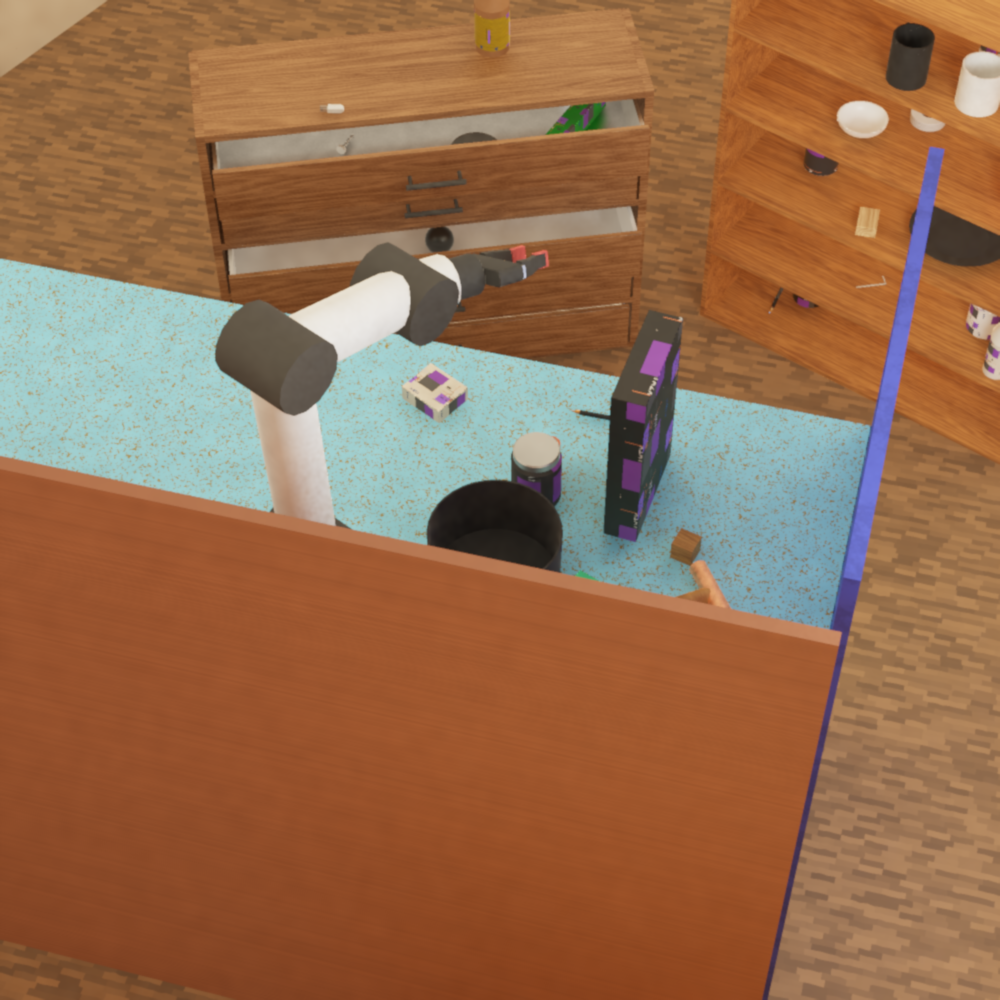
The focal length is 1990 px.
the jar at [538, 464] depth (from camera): 3.00 metres.
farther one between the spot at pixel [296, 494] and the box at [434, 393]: The box at [434, 393].
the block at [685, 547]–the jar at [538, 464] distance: 0.25 metres.
